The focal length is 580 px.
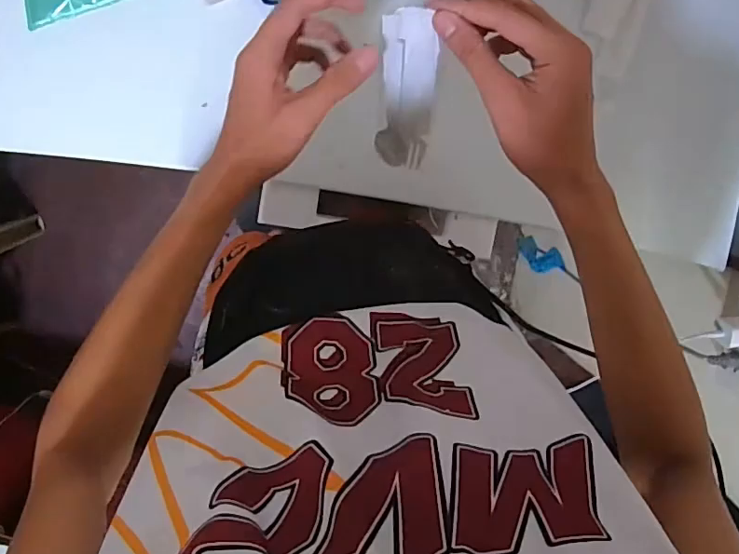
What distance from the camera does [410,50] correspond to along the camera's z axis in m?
0.362

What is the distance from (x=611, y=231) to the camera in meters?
0.347

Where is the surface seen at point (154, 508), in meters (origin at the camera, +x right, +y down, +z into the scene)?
(-0.103, 0.116, 0.254)

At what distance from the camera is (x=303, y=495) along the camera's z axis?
0.258 meters

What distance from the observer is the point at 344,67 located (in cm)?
34.3

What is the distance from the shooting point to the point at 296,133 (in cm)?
35.6

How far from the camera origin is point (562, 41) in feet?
1.022

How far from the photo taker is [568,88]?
306mm

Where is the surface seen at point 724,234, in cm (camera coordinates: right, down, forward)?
(47.9, -5.6, 66.0)

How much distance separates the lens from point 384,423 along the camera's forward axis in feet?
1.010

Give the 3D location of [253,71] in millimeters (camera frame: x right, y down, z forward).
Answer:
(-73, -136, 356)

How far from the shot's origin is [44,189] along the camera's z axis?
1.294 m

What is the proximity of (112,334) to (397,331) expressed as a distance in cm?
19.6
